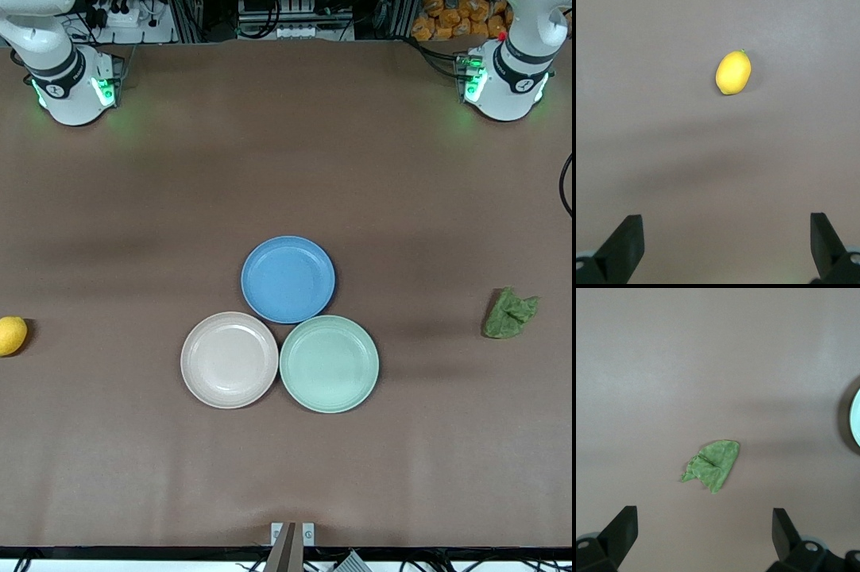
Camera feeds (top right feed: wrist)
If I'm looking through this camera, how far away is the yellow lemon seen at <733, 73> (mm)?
I'd estimate 529 millimetres.
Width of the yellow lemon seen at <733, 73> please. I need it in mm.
Best guess: 75 millimetres.
